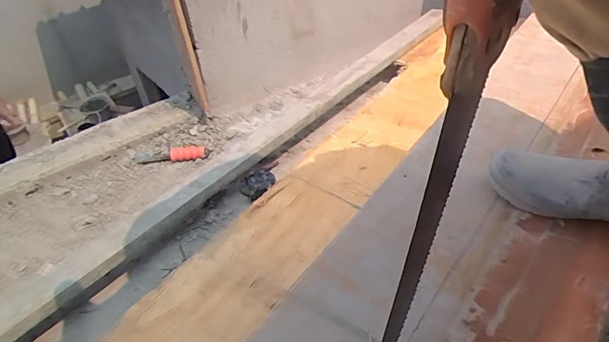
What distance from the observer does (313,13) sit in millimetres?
1223

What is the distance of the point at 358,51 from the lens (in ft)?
4.443

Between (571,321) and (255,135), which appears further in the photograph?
(255,135)

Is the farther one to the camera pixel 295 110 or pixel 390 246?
pixel 295 110

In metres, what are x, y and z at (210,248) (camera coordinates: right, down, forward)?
(-0.169, 0.140, 0.770)

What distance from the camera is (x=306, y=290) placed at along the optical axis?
51.3 cm

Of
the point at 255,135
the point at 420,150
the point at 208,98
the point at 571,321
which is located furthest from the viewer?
the point at 208,98

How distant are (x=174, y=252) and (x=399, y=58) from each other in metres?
0.815

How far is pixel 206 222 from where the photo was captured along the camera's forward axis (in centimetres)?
89.0

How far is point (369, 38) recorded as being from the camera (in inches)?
53.51

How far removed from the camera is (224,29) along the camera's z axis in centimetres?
106.2

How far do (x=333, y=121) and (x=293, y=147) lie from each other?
0.153 metres

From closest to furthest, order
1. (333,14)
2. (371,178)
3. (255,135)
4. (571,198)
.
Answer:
(571,198)
(371,178)
(255,135)
(333,14)

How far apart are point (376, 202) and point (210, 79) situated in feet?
2.111

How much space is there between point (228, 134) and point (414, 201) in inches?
26.01

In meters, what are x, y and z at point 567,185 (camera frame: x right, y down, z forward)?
(0.324, 0.018, 0.526)

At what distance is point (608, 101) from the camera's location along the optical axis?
438 millimetres

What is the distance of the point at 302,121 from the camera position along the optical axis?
1.004m

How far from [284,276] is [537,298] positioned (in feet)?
1.256

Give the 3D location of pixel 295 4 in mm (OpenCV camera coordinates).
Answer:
(-26, -458, 1174)

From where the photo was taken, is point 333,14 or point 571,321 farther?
point 333,14

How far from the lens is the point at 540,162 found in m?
0.571

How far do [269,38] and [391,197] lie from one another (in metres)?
0.722
